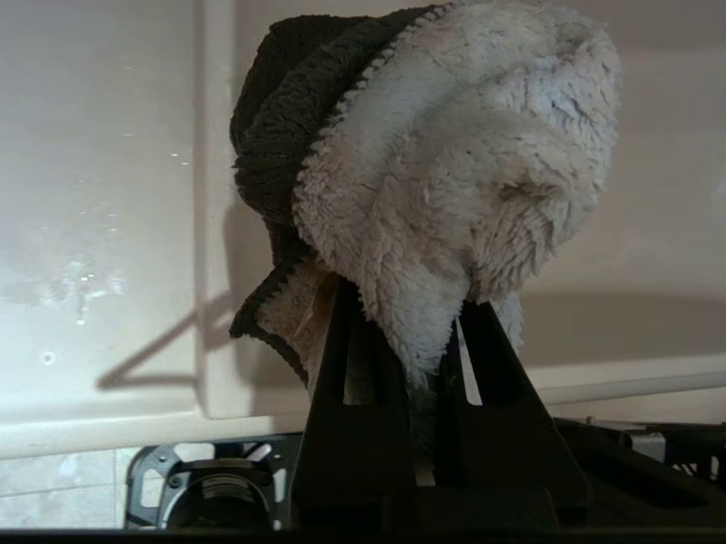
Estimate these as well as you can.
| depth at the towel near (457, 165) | 8.5 cm |
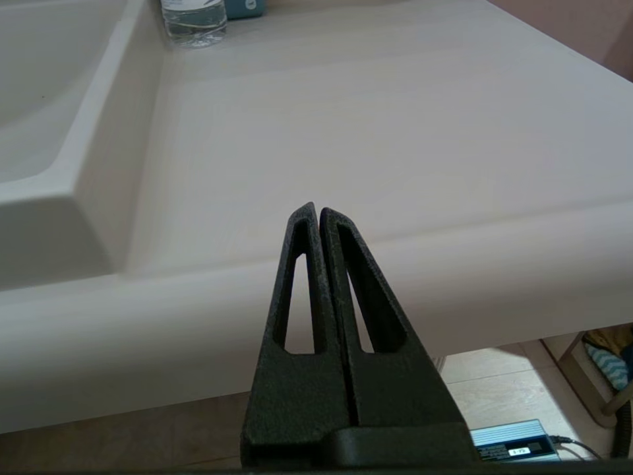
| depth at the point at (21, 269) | 19.6 cm |
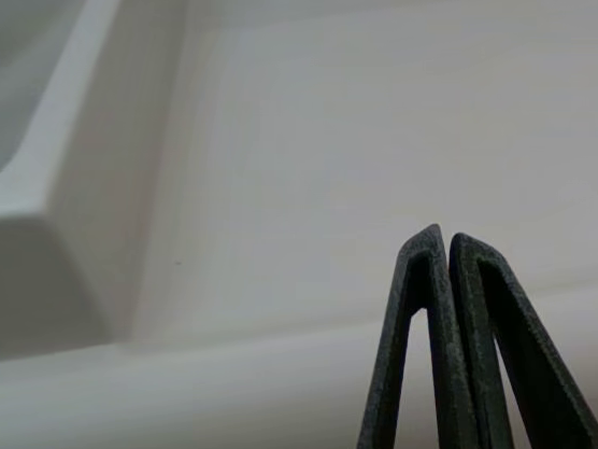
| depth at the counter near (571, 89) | 29.7 cm |
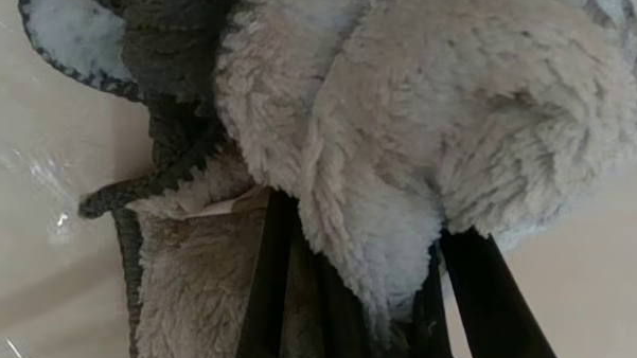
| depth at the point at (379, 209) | 9.5 cm |
